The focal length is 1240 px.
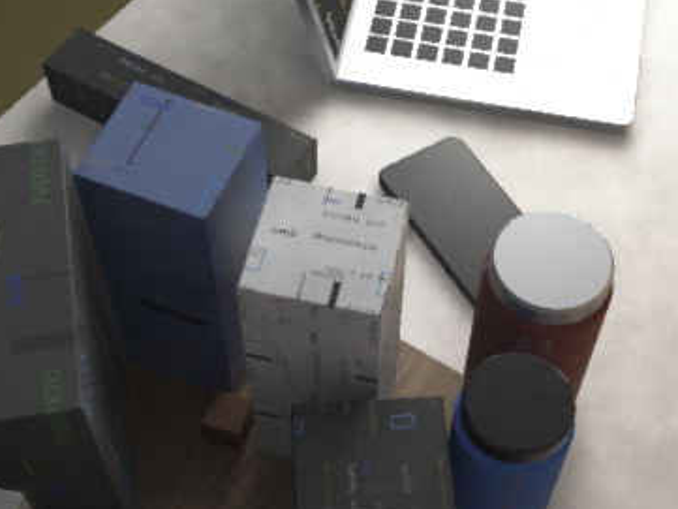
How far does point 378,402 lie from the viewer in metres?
0.621

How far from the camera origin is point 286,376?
658mm

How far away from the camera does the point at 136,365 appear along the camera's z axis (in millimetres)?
782

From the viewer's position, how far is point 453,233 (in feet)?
2.721

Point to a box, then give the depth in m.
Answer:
(320,303), 0.590 m

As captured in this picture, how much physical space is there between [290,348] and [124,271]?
0.377 ft

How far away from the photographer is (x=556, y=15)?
0.937 meters

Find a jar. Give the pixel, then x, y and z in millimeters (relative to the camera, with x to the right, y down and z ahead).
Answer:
(508, 451), at (82, 95, 590)

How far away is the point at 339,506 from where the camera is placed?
1.935 feet

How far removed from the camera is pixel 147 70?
34.26 inches

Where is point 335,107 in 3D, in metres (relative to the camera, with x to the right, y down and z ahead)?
(-0.002, -0.105, 0.902)

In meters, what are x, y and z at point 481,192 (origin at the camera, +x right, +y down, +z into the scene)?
(0.098, -0.042, 0.849)

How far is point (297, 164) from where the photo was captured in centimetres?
82.6
